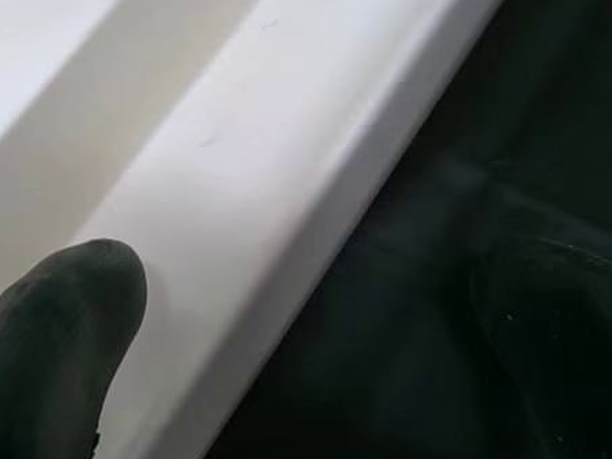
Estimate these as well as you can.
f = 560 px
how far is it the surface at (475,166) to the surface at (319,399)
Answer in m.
0.051m
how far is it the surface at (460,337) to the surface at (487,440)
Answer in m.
0.017m
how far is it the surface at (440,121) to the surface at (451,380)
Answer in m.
0.048m
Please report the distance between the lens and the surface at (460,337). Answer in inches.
3.9in
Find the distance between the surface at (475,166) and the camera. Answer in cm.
10.5cm
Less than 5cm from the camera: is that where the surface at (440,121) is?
nope
